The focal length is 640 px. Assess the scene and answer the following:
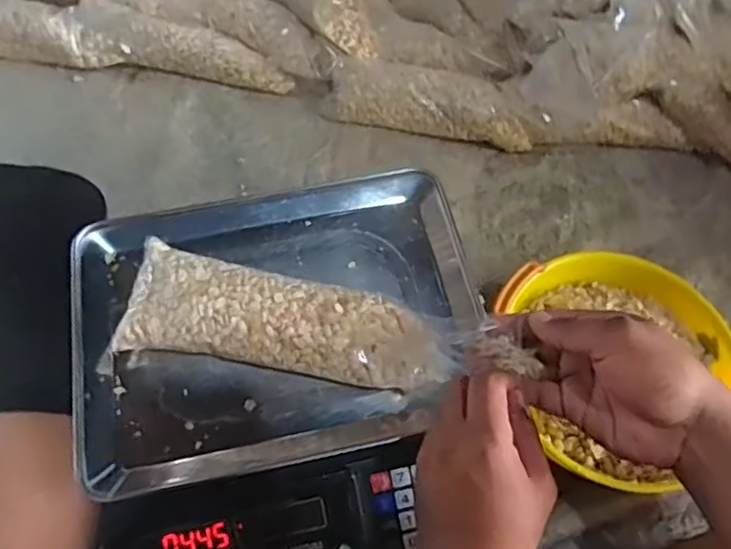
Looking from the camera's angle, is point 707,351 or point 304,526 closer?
point 304,526

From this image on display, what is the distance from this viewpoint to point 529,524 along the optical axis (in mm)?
386

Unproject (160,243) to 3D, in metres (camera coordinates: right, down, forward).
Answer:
(-0.175, -0.026, 0.545)

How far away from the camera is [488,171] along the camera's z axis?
76.4 centimetres

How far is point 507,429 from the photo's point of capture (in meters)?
0.398

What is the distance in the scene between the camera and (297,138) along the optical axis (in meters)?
0.780

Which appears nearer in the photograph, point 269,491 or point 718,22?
point 269,491

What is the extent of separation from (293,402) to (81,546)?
193 millimetres

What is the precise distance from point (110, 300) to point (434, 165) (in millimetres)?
397

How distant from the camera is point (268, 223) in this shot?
23.24 inches

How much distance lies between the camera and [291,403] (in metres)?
0.516

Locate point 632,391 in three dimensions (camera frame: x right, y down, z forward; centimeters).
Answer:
(16.6, 7.3, 39.5)

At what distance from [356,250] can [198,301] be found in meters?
0.154

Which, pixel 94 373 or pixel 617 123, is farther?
pixel 617 123

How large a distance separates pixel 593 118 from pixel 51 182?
606mm

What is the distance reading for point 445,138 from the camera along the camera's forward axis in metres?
0.757

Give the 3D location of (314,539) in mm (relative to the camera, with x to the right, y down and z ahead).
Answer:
(-41, 215, 519)

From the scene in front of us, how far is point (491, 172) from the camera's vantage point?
76.2cm

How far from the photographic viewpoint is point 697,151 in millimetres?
763

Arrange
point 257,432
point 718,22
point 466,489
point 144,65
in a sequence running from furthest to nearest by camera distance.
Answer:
point 144,65, point 718,22, point 257,432, point 466,489

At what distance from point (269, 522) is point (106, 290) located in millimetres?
242

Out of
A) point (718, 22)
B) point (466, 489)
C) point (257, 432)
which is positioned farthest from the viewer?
point (718, 22)

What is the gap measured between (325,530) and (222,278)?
22.1 cm
